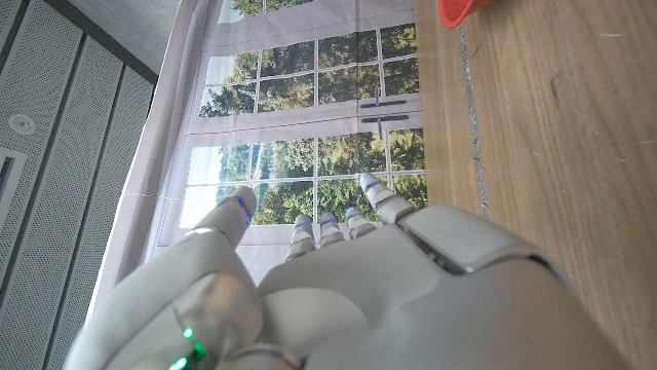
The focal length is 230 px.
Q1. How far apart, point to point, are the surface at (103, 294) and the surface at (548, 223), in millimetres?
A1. roughly 901 mm

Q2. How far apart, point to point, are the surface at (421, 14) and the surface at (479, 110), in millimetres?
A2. roughly 453 mm

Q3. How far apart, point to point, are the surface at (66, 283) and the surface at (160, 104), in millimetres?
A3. roughly 950 mm

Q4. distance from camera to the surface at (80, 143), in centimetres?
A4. 112.0 cm from the camera.

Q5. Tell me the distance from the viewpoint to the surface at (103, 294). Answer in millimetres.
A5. 605 mm.

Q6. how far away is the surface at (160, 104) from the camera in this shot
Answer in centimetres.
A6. Maybe 77.3 cm.

